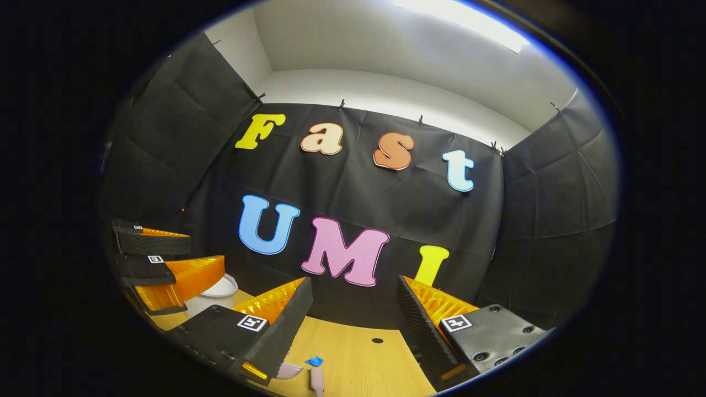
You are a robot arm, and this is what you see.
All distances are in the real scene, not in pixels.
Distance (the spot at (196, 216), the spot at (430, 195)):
41.9 in.
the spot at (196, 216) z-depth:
25.1 in.
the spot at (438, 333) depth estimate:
2.3 in.
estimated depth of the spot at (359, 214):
27.4 in.
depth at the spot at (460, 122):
50.9 in.
